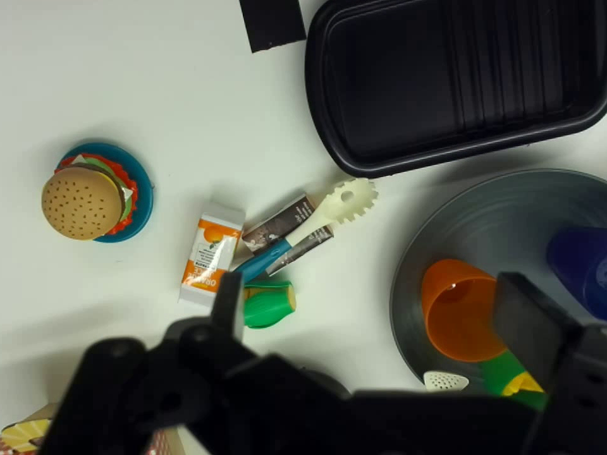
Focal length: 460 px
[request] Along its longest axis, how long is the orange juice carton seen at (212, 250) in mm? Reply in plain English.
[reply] I make the orange juice carton seen at (212, 250) about 95 mm.
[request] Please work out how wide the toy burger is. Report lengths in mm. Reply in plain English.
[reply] The toy burger: about 92 mm.
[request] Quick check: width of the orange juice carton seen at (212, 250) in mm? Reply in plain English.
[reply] Probably around 38 mm.
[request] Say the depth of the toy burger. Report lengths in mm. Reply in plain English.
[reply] Roughly 390 mm from the viewpoint.
